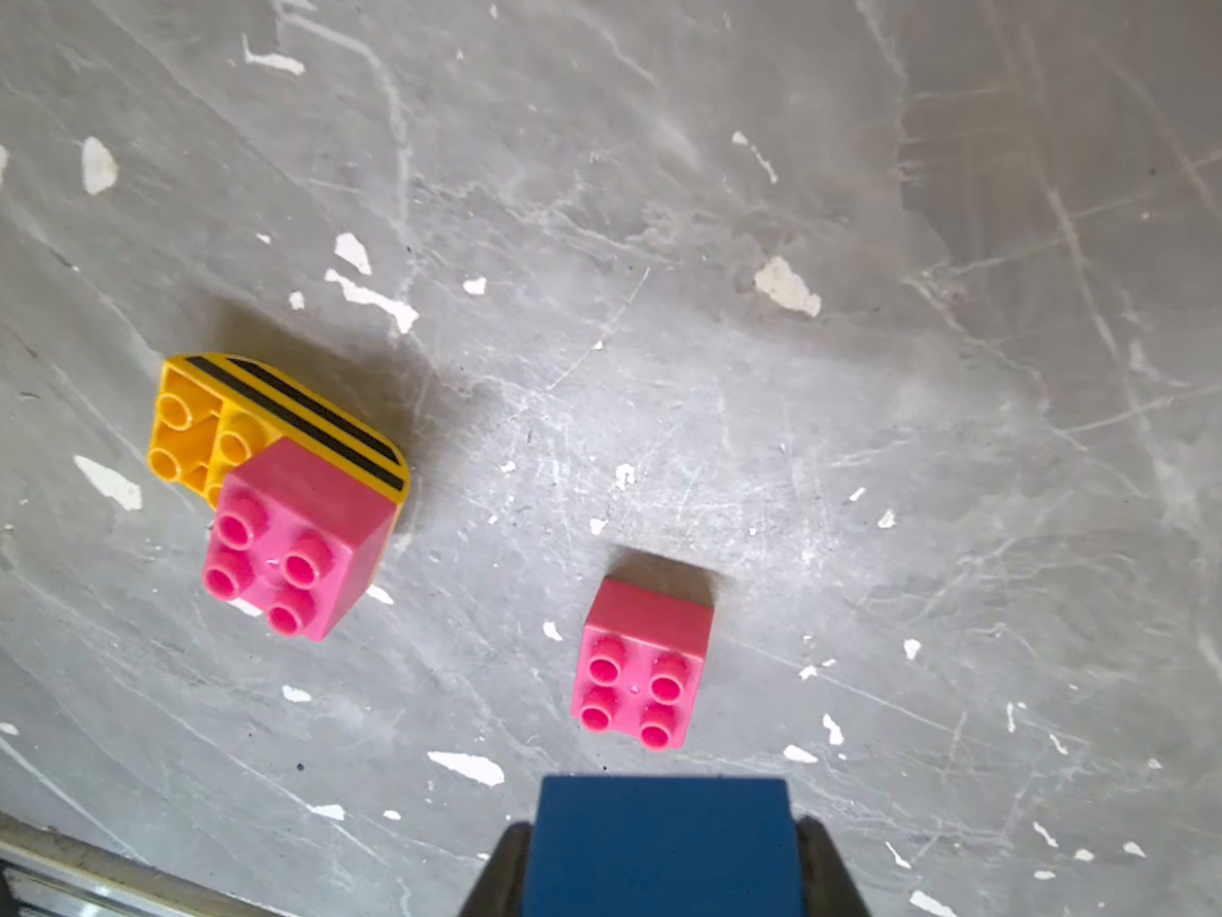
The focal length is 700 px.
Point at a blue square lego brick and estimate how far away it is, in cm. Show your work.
Position in the image: (666, 858)
Edge pixels: (528, 860), (798, 863)
Apparent span = √((798 − 528)² + (863 − 860)²) = 270 px
Physical span ≈ 3.1 cm
Depth = focal length × physical span ÷ apparent span = 700 × 3.1 ÷ 270 = 8.0 cm
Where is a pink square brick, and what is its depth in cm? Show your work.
Position in the image: (645, 639)
Edge pixels: (581, 652), (699, 681)
Apparent span = √((699 − 581)² + (681 − 652)²) = 122 px
Physical span ≈ 3.1 cm
Depth = focal length × physical span ÷ apparent span = 700 × 3.1 ÷ 122 = 17.8 cm
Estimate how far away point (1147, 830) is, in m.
0.194
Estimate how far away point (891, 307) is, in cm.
14.9
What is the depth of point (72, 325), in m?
0.193
